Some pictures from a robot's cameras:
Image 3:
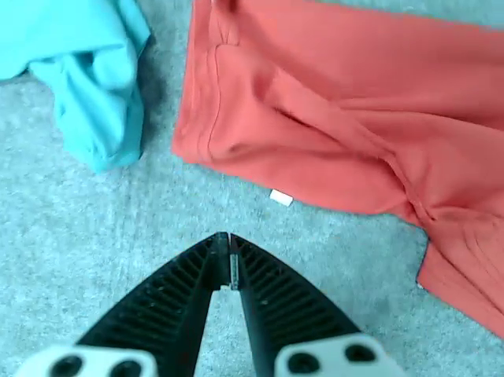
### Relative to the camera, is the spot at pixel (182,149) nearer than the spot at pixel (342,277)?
yes

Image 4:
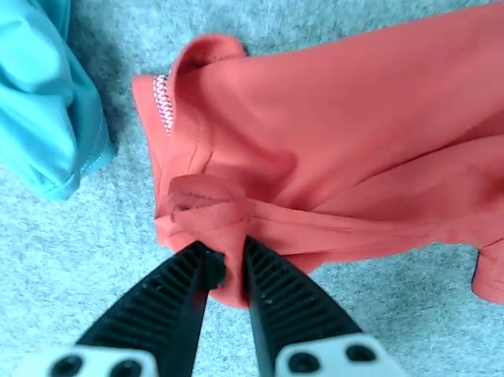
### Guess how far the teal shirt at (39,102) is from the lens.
Around 130 millimetres.

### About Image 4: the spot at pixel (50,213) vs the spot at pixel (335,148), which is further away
The spot at pixel (50,213) is more distant.

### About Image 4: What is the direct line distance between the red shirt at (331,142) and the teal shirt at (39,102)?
119 millimetres or so.

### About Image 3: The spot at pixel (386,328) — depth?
Roughly 268 millimetres.

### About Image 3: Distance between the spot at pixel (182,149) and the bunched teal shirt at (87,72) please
It's about 65 millimetres.

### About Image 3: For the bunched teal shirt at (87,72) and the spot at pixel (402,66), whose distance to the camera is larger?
That would be the spot at pixel (402,66).

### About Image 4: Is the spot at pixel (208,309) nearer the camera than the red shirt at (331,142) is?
no

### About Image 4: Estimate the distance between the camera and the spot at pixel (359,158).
Roughly 163 millimetres from the viewpoint.

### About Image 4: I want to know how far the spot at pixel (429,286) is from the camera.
Roughly 228 millimetres.

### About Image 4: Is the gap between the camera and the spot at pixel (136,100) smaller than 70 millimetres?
no

